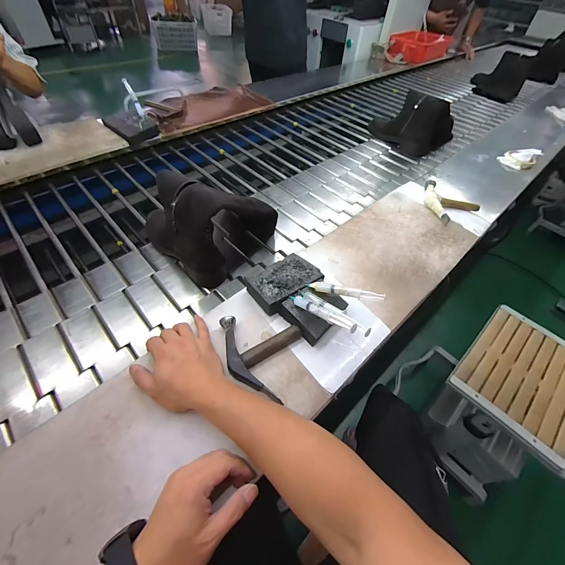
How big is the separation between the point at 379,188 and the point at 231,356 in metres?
0.739

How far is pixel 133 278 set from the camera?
632mm

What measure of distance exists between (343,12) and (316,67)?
32.5 cm

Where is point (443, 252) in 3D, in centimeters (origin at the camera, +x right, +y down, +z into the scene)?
(37.6, -7.0, 67.1)

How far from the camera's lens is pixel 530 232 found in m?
2.022

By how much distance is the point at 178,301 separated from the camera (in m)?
0.622

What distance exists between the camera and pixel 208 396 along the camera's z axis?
37.5cm

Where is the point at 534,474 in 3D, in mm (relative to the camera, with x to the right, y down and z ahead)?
(875, 666, 999)

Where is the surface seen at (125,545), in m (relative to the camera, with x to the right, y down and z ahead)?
(-0.158, 0.264, 0.289)

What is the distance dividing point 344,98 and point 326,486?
166.4 cm

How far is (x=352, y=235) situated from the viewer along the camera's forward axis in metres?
0.682

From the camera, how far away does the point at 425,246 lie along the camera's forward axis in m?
0.682

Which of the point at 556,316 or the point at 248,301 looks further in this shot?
the point at 556,316

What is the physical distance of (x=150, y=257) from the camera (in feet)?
2.220

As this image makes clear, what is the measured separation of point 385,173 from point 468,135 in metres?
0.574

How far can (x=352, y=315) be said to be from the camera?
534mm

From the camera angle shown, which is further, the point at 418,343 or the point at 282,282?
the point at 418,343

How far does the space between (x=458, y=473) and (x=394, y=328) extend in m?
0.741

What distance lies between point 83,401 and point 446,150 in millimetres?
1332

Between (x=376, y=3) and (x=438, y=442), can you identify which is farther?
(x=376, y=3)

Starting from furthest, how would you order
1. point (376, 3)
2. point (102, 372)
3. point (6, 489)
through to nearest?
1. point (376, 3)
2. point (102, 372)
3. point (6, 489)

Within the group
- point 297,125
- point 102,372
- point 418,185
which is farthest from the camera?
point 297,125

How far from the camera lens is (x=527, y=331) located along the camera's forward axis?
2.870 ft
